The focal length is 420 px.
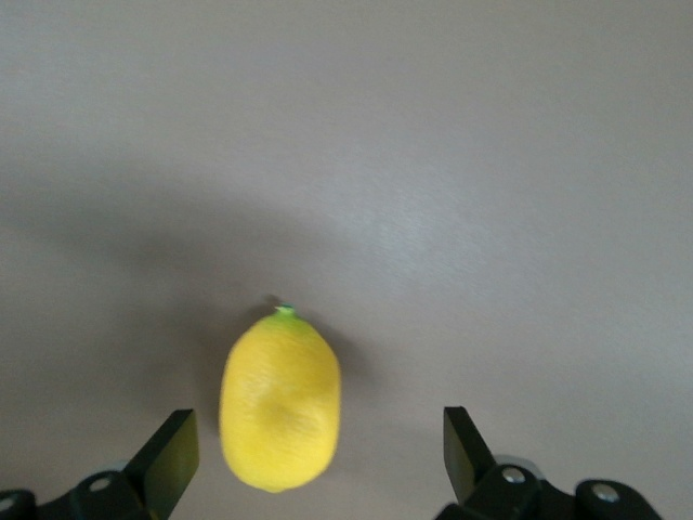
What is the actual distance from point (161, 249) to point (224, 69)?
10.0 cm

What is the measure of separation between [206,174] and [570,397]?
248 mm

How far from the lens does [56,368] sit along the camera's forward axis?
22.3cm

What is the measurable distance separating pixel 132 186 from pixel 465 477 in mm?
204

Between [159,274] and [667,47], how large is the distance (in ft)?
1.02

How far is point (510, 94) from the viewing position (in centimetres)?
23.2

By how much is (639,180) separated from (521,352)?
123 mm

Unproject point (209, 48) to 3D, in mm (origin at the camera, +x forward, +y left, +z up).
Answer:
(216, 72, 111)

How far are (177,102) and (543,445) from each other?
287 mm

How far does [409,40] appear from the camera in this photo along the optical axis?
22.5 centimetres

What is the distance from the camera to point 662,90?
0.24 metres

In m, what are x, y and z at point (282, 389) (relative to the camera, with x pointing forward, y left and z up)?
(0.182, 0.029, -0.055)

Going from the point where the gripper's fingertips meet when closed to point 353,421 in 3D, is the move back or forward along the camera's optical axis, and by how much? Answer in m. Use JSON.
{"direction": "forward", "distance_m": 0.077}

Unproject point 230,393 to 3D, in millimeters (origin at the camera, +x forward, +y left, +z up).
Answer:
(187, 53, -59)

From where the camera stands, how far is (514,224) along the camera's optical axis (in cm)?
23.9

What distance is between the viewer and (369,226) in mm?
232

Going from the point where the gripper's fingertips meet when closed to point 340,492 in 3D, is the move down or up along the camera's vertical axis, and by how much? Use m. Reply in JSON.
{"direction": "down", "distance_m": 0.076}

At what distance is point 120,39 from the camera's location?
0.694ft

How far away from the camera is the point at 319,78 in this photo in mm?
222

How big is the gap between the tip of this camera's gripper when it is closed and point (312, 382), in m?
0.02

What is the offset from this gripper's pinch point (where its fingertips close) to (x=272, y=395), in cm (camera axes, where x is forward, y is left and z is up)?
(1.7, 2.2, 0.2)

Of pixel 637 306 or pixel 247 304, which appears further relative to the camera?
pixel 637 306

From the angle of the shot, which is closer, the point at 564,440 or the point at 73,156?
the point at 73,156

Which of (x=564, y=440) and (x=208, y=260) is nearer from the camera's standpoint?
(x=208, y=260)

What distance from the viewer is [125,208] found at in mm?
219
